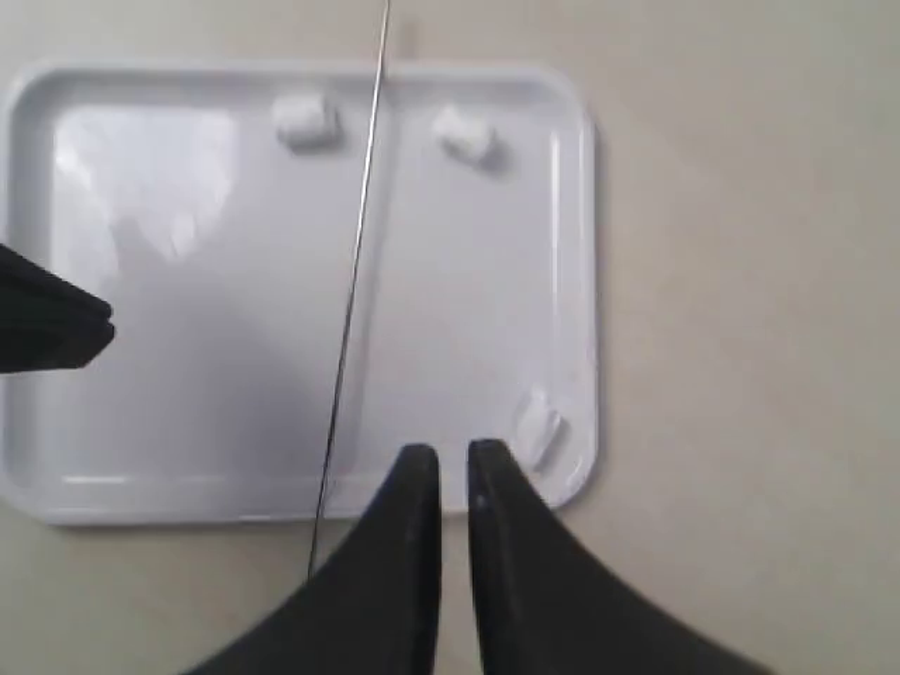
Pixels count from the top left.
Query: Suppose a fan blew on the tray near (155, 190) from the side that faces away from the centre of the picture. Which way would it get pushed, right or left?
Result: right
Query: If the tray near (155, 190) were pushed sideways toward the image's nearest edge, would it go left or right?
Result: left
